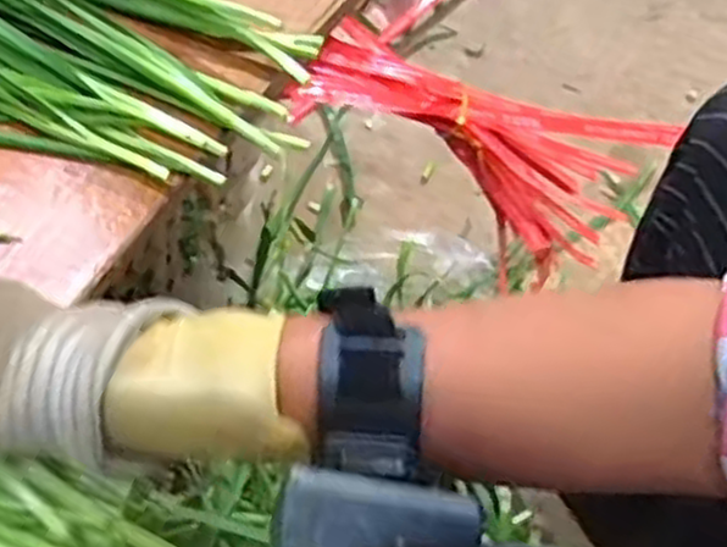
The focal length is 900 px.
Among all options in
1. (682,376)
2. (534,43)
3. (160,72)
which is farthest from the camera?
(534,43)

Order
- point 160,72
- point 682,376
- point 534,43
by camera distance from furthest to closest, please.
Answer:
point 534,43, point 160,72, point 682,376

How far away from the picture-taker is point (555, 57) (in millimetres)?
946

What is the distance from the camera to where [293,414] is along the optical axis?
0.31 m

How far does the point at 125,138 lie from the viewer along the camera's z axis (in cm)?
47.4

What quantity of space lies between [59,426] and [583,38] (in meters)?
0.79

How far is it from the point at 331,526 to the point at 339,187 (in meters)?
0.55

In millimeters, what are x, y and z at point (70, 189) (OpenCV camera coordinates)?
(-159, -45, 468)

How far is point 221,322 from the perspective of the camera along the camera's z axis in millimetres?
325

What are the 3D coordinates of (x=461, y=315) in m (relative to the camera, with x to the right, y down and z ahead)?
(0.032, 0.015, 0.316)

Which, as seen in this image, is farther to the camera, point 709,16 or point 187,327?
point 709,16

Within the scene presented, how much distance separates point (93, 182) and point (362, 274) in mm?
284

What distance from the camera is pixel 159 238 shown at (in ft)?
1.89

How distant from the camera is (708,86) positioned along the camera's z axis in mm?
955

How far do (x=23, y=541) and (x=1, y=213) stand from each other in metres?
0.20

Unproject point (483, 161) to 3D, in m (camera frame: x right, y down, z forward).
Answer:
(0.072, -0.070, 0.586)

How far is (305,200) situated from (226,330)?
52.3 centimetres

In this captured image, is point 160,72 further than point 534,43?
No

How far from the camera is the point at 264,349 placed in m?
0.31

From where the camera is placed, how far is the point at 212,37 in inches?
20.19

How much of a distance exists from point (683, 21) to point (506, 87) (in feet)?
0.67

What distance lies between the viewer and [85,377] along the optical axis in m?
0.30
